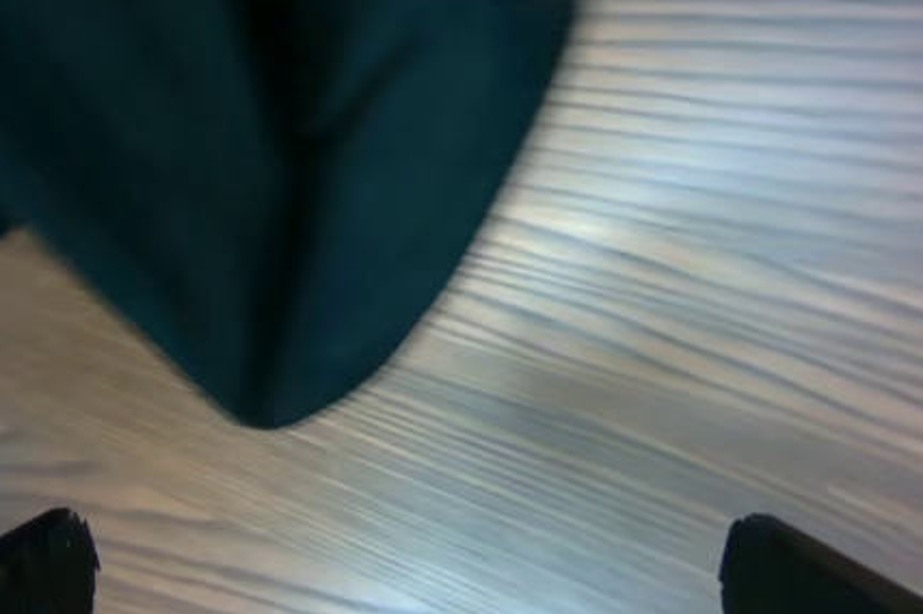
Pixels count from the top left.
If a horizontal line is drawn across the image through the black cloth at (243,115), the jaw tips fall below it.
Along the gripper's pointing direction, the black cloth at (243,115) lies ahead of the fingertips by 7.5 inches.
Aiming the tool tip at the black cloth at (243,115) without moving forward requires 2.4 inches left and 0.9 inches up.
